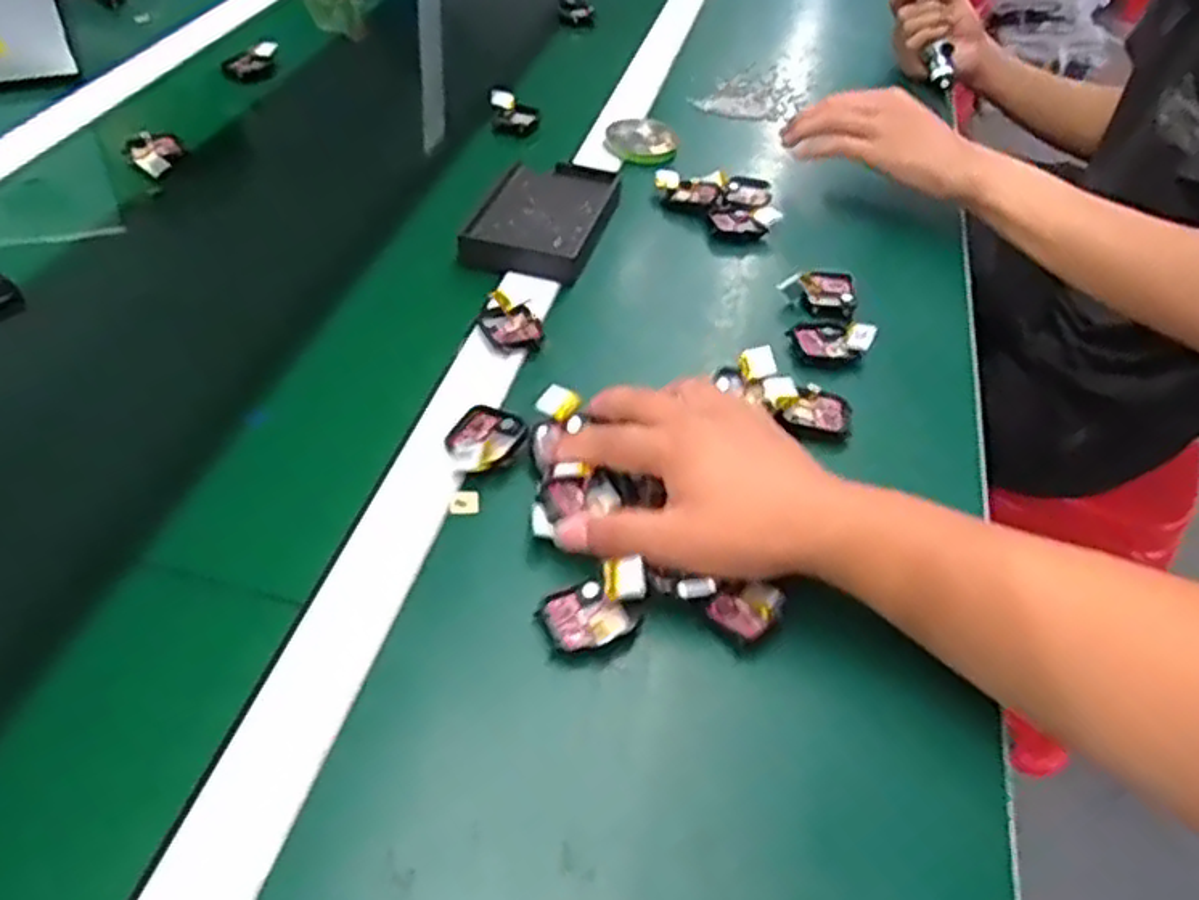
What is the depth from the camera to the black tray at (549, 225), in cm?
70.8
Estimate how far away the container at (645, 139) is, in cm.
82.9
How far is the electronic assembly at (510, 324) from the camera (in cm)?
61.5
